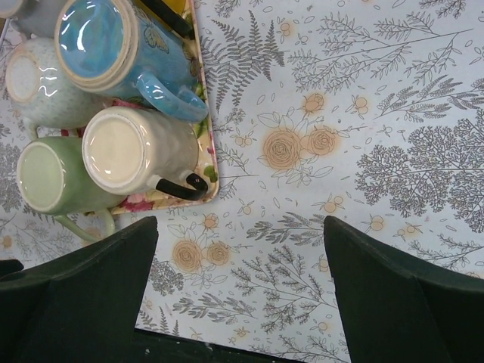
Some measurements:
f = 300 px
Would the green mug @ (x=56, y=185) get closer to the centre if the camera's view shifted right?
no
To keep the speckled white mug @ (x=48, y=100) in the shot while discarding one half, right or left, which half goes?
right
Which half, top or bottom, does the speckled white mug @ (x=48, y=100) occupy after the frame is given a three-quarter turn anticlockwise?
top
